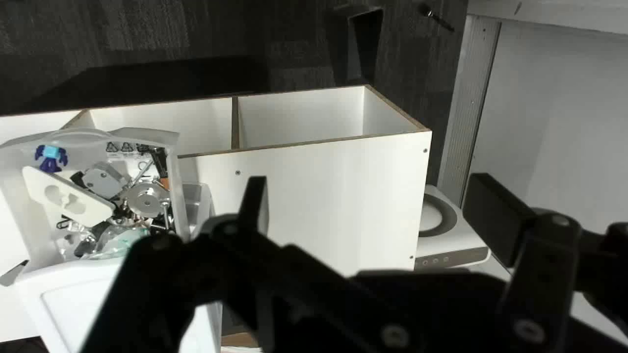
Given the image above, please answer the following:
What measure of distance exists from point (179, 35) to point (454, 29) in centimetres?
95.3

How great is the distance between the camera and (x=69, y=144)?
345 millimetres

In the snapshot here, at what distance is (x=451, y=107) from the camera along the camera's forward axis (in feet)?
4.785

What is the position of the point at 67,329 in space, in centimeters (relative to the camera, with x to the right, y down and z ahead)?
(-27.3, 16.7, 39.6)

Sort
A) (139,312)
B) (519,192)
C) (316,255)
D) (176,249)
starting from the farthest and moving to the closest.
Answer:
1. (519,192)
2. (316,255)
3. (176,249)
4. (139,312)

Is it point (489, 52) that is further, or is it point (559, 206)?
point (489, 52)

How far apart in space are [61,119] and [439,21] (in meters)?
1.189

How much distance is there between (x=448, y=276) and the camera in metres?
0.092

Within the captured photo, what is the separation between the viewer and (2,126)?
2.334 feet

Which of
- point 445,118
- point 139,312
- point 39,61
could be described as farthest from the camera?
point 445,118

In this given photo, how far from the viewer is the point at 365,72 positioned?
3.716 feet

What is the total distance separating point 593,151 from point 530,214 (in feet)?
3.811

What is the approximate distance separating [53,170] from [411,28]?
3.987 ft

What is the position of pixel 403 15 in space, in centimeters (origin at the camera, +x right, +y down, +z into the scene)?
(30.4, -56.6, 124.9)

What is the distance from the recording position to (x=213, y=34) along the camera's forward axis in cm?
115.9

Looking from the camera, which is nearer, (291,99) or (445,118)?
(291,99)

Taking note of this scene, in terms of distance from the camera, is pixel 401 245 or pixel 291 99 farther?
pixel 291 99

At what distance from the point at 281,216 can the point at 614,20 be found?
0.905 meters

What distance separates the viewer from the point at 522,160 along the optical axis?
129.3 centimetres

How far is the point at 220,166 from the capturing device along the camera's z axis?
52.3 centimetres

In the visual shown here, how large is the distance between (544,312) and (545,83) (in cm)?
133.9

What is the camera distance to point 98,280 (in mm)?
371

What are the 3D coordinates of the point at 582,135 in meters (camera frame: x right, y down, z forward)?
(0.778, -0.127, 1.052)
